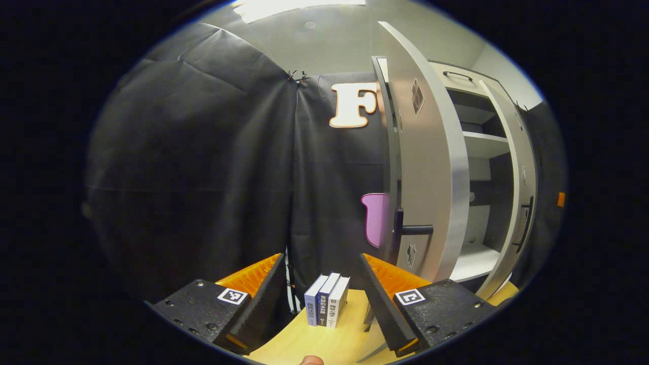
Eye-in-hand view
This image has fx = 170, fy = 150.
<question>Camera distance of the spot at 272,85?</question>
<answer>54.9 centimeters</answer>
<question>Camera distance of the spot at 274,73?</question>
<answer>54.4 centimeters</answer>
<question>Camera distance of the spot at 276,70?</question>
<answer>55.4 centimeters</answer>
